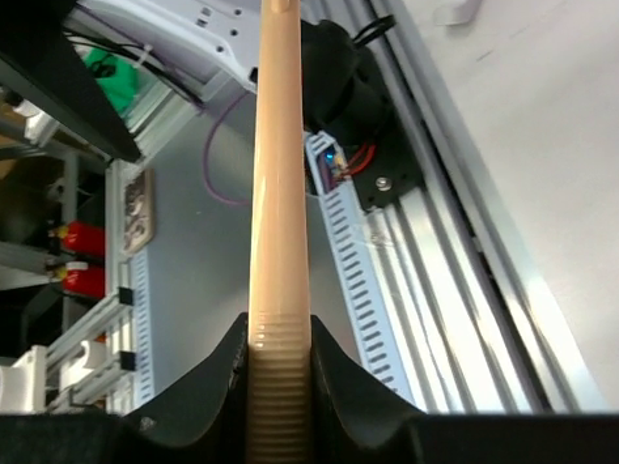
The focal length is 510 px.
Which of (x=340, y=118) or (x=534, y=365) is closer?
(x=534, y=365)

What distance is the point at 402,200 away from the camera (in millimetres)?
499

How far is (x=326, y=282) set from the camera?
0.531 m

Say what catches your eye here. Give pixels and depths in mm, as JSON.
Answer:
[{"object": "beige bar", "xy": [280, 135], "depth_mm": 129}]

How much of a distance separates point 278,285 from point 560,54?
1.376 ft

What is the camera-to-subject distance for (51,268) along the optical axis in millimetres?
2188

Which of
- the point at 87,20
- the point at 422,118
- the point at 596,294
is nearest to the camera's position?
the point at 596,294

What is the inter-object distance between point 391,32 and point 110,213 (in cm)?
59.6

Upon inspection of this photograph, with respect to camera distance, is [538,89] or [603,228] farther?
[538,89]

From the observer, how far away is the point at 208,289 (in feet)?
2.160

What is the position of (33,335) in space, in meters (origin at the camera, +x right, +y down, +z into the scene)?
(-1.391, 0.520, 2.481)

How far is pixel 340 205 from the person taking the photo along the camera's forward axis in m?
0.550

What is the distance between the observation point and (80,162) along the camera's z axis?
9.128 feet

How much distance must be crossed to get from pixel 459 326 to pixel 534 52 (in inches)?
9.59

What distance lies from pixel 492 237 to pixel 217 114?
484mm

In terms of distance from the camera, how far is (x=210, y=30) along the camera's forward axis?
1.462 feet

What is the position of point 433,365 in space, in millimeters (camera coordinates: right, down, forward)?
(103, 111, 425)

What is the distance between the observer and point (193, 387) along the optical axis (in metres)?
0.088
